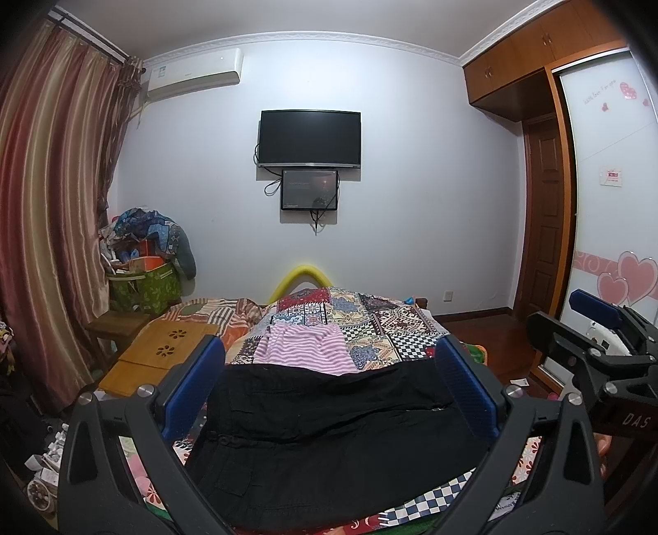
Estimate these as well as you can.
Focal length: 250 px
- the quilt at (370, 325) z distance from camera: 0.9 m
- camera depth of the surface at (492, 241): 2.0 m
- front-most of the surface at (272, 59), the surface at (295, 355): the surface at (295, 355)
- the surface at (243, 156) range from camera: 1.7 m
